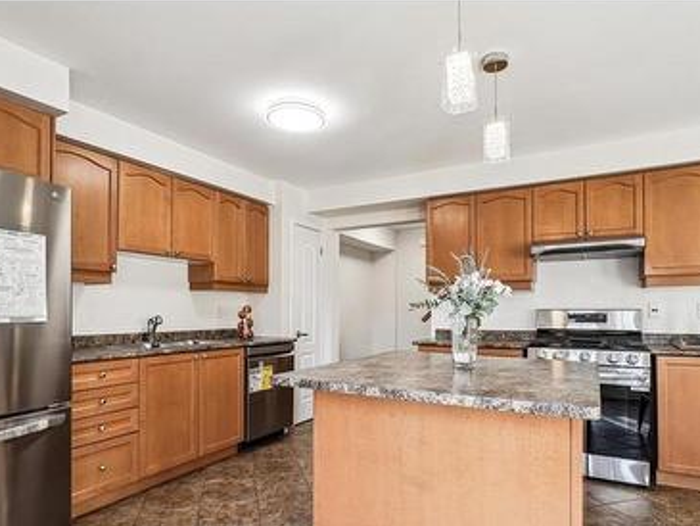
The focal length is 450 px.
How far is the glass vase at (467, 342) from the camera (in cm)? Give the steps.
Edges: (466, 316), (463, 368)
Real size ≈ 24.2 cm
Size in pixels = √((466 - 463)² + (368 - 316)²) = 52 px
Distance from the camera = focal length · real size / size in pixels = 450 · 24.2 / 52 = 209.4 cm
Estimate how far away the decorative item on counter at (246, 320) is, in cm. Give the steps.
Edges: (246, 304), (246, 340)
Real size ≈ 33.4 cm
Size in pixels = 340 - 304 = 36 px
Distance from the camera = focal length · real size / size in pixels = 450 · 33.4 / 36 = 417.5 cm
